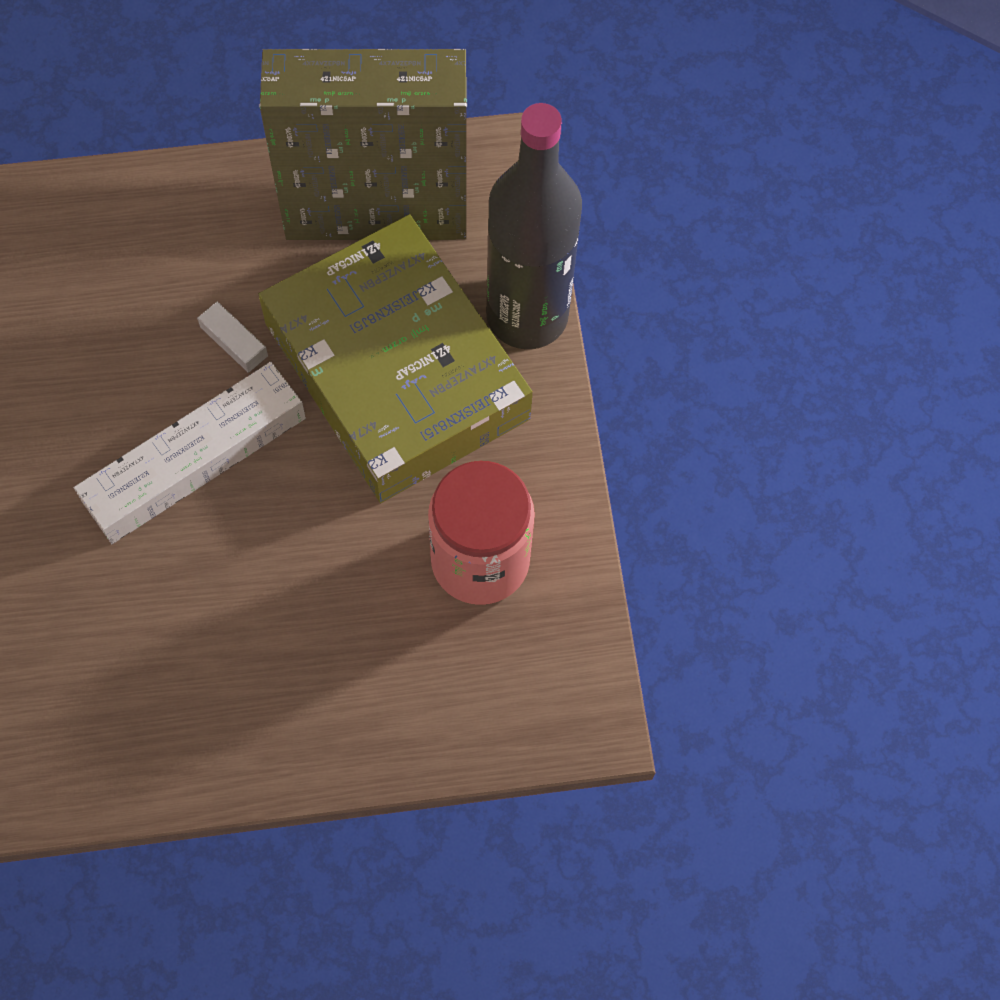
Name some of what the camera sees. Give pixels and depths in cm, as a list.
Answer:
- bottle (532, 238): 130.9 cm

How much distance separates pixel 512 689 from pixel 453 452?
21.3cm

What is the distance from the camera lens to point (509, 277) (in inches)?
54.07

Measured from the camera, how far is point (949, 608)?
7.545 ft

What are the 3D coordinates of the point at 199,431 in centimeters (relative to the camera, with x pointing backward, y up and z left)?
(-140.9, 5.9, 25.9)

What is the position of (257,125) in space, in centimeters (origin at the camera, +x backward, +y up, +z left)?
(-257.5, 59.0, 38.2)

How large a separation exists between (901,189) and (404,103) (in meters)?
1.421

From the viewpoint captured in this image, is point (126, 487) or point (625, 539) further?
point (625, 539)

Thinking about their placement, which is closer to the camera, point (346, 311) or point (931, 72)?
point (346, 311)

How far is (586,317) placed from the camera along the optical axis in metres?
2.460

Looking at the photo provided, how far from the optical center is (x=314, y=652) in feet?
4.514

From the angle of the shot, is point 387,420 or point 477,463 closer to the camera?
point 477,463

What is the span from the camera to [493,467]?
4.272ft

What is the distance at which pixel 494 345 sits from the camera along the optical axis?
141.9cm

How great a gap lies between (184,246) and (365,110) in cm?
27.2

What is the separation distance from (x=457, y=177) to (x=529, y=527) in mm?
334

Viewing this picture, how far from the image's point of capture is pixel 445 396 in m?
1.400

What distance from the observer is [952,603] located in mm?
2302
